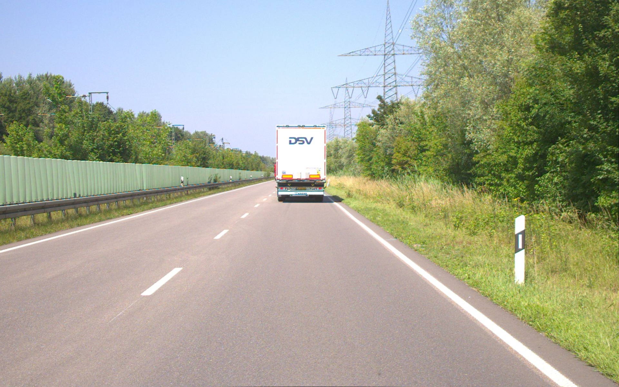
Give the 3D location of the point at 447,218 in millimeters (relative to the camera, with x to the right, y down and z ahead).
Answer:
(4228, 864, 33216)

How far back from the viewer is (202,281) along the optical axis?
51.7 ft

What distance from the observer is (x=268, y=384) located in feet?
26.7

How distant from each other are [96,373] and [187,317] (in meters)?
3.38

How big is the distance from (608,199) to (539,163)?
26.6 feet

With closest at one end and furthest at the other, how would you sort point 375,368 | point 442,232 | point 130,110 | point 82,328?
point 375,368
point 82,328
point 442,232
point 130,110

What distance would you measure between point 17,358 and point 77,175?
2624cm

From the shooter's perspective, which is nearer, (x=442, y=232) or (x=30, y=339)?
(x=30, y=339)

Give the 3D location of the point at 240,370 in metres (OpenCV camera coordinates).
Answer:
(-0.53, 1.41, 8.70)

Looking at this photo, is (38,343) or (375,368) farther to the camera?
(38,343)

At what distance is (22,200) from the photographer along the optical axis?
2777 cm

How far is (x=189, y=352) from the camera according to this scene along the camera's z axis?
31.4 ft

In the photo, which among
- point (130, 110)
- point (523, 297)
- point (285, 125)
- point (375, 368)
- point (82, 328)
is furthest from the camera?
point (130, 110)

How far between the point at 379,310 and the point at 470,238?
1276cm

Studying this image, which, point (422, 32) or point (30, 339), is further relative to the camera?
point (422, 32)

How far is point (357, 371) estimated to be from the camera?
8651 mm

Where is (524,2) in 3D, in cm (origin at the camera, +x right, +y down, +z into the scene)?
(851, -731, 4340)

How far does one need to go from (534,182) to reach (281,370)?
2854cm

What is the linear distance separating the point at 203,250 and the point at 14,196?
7695mm

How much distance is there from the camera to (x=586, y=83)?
84.8 ft

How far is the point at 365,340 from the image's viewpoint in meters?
10.2

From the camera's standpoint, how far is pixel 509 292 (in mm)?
13568

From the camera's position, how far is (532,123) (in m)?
33.5
